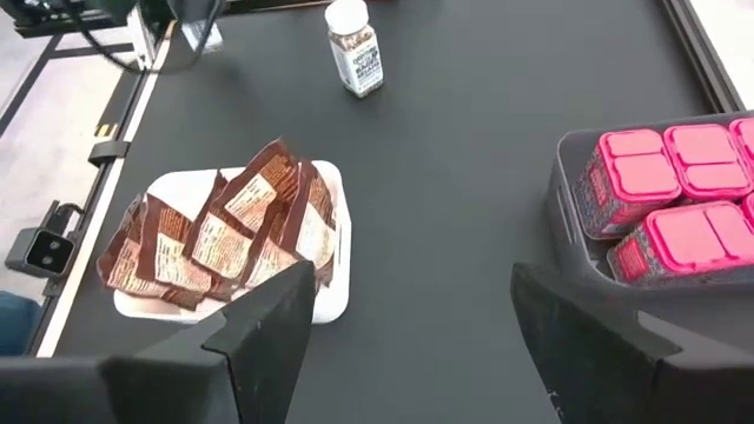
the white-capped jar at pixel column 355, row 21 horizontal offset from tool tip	4cm left.
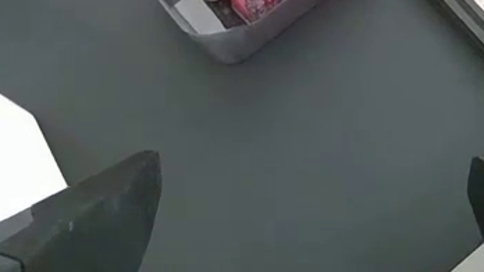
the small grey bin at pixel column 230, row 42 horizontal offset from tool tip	5cm left.
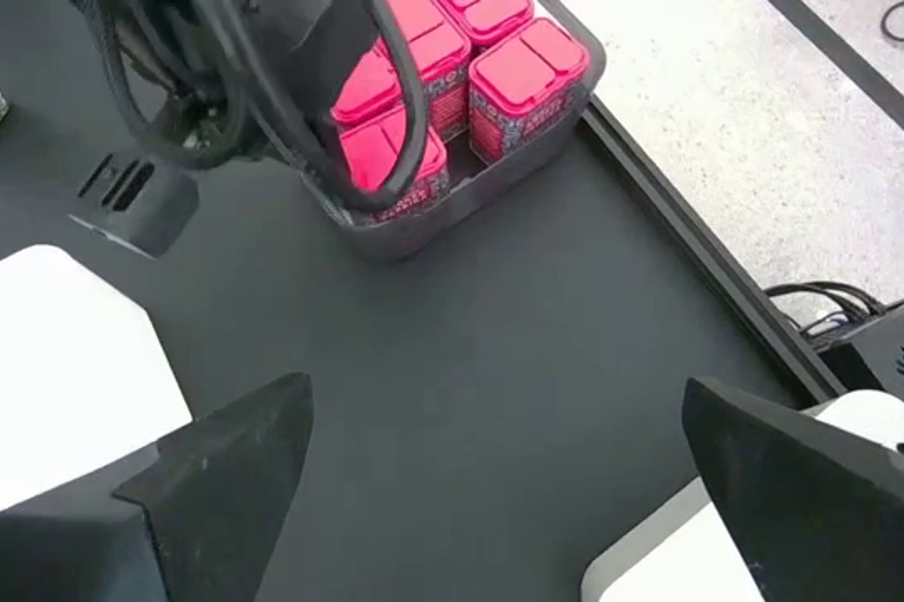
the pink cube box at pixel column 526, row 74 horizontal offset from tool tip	3cm right.
